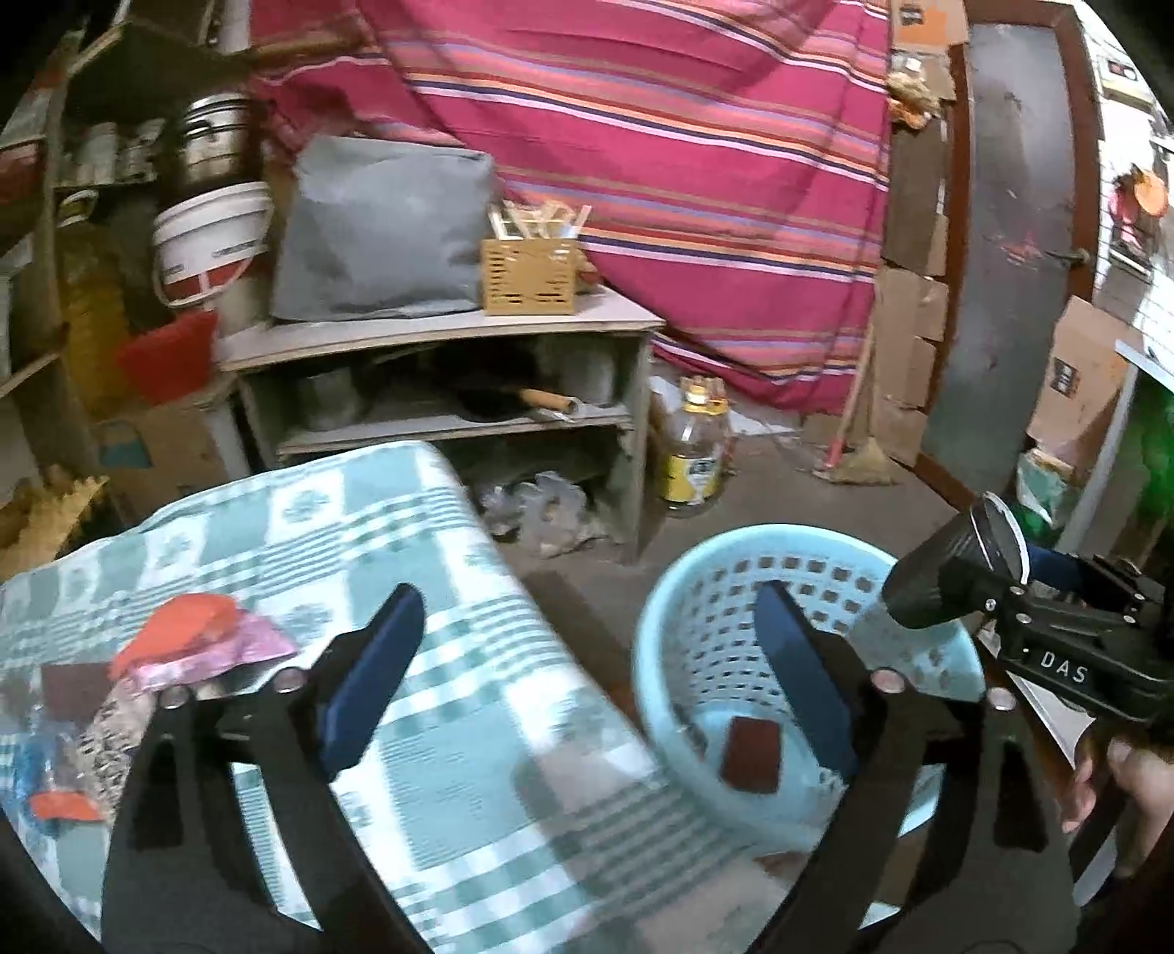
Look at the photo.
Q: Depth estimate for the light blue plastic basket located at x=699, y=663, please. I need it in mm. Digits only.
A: 373
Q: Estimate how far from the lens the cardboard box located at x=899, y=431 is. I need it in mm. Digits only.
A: 1369
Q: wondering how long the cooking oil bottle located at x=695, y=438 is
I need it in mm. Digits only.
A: 357
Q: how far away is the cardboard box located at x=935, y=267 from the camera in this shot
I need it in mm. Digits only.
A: 1083
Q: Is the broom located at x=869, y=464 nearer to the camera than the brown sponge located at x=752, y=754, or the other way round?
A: brown sponge
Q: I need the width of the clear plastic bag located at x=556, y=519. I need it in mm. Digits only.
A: 160
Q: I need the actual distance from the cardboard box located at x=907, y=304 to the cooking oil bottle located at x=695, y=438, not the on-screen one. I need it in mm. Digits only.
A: 1005
